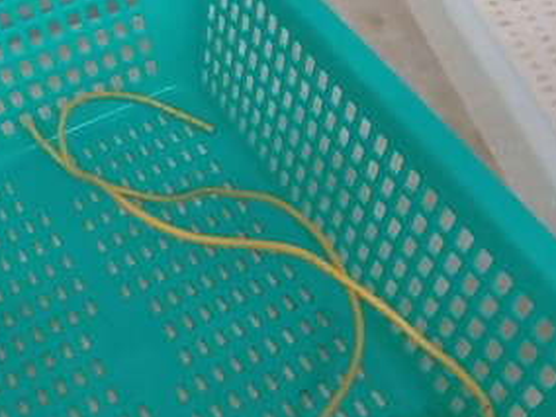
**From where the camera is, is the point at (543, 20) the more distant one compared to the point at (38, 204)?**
Yes

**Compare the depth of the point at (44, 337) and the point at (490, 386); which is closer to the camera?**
point at (490, 386)

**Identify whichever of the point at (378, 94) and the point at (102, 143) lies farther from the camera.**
point at (102, 143)

